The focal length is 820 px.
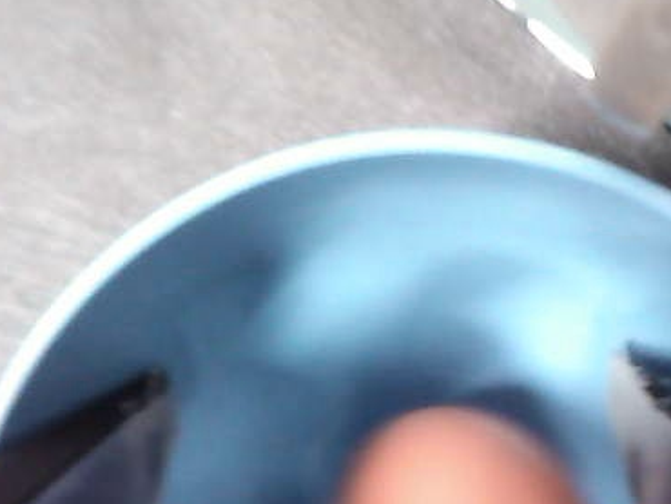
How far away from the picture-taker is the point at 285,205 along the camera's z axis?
115 millimetres

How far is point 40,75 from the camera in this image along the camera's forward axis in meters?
0.184

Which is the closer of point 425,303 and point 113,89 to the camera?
point 425,303

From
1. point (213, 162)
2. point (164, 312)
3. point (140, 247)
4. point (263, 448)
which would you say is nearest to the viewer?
point (140, 247)

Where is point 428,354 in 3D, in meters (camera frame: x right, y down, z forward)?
(0.017, 0.019, 0.147)

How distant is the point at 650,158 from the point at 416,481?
75 millimetres

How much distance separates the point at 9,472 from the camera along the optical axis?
98mm

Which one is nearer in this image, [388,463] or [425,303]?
[388,463]

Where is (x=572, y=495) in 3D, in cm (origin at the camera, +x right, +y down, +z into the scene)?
(3.5, 3.6, 12.0)

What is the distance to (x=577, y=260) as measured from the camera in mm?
125

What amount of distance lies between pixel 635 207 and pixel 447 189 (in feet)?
0.089

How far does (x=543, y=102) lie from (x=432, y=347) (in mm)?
51

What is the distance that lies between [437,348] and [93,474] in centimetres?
6.5

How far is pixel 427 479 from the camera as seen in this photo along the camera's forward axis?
0.118 m

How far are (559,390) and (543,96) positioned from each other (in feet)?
0.181

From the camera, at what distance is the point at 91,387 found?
0.118m

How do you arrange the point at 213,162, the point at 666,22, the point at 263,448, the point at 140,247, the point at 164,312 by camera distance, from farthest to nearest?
1. the point at 213,162
2. the point at 263,448
3. the point at 164,312
4. the point at 140,247
5. the point at 666,22

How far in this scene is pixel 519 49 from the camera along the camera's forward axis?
0.508 feet

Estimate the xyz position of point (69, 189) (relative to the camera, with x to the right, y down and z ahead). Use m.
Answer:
(-0.056, -0.013, 0.179)

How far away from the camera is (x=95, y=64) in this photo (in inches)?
7.12

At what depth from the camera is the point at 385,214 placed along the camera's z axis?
0.124 m

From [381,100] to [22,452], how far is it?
93mm

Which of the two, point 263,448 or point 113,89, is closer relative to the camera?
point 263,448
